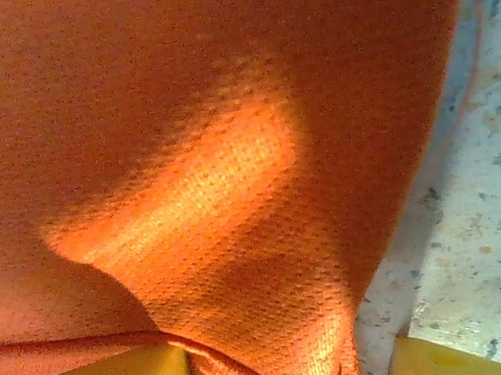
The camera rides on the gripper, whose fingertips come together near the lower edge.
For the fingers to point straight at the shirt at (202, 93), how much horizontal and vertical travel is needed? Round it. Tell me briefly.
That's 1 cm to the left and 6 cm up.
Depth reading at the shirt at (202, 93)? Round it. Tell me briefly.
It's roughly 6 cm from the lens.
